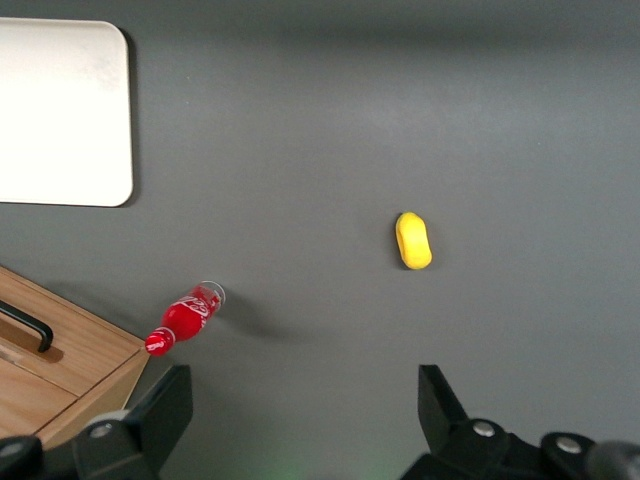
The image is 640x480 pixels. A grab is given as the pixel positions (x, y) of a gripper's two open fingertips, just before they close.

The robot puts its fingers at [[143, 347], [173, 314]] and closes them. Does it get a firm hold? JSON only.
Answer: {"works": true}

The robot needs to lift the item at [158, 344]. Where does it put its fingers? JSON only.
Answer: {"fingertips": [[143, 326], [188, 341]]}

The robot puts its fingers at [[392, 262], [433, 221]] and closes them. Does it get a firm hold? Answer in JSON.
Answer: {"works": true}

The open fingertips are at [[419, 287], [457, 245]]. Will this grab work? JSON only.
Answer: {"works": false, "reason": "misses"}

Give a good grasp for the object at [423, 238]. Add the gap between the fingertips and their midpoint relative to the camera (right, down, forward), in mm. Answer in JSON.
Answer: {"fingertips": [[391, 244], [430, 235]], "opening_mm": 60, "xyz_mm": [129, -1, 576]}

